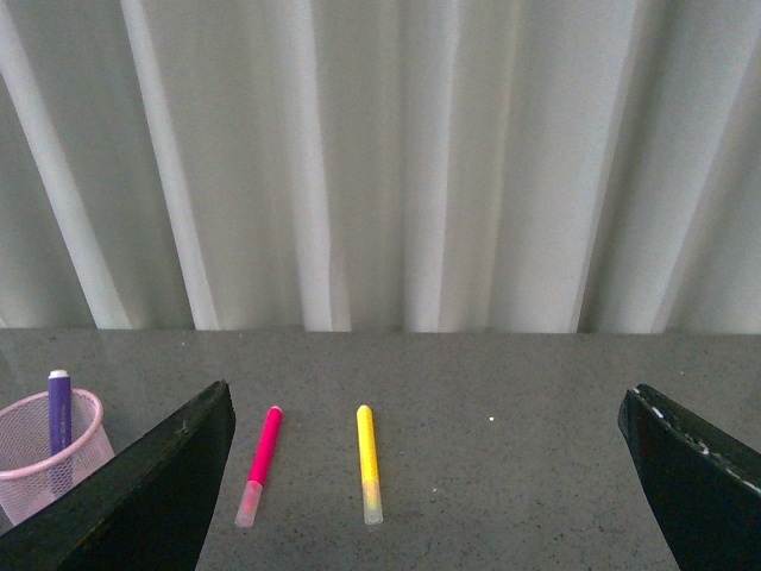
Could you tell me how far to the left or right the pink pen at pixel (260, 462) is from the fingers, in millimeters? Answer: Best guess: 122 mm left.
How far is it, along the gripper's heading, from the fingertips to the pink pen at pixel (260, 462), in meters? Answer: Close to 0.228 m.
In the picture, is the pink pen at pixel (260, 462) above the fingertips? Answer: No.
